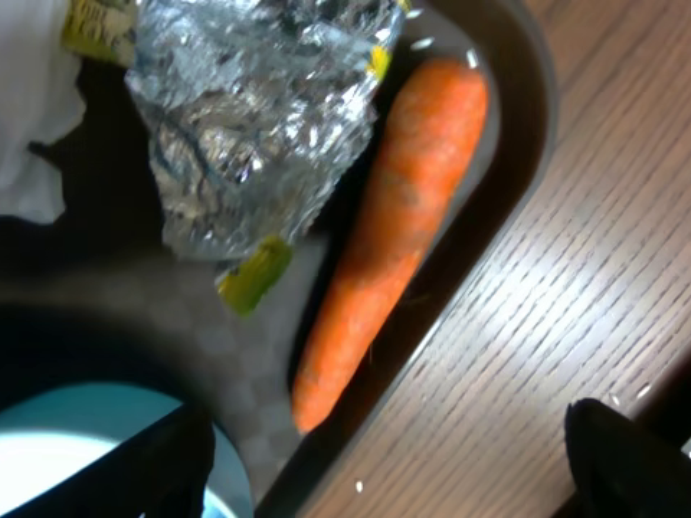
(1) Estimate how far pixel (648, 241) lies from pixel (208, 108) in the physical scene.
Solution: 168 millimetres
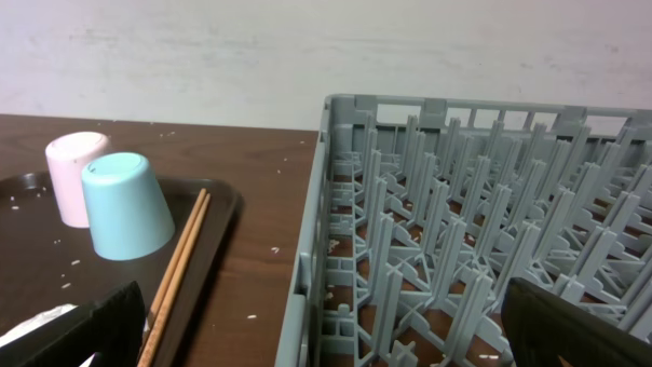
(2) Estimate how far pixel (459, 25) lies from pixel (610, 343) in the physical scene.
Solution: 543 millimetres
